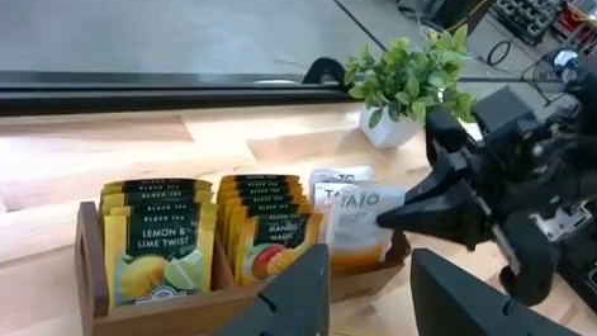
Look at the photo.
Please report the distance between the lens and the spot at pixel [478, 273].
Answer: 0.46 metres
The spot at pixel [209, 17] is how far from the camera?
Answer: 2.57 metres
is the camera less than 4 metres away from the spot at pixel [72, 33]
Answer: yes
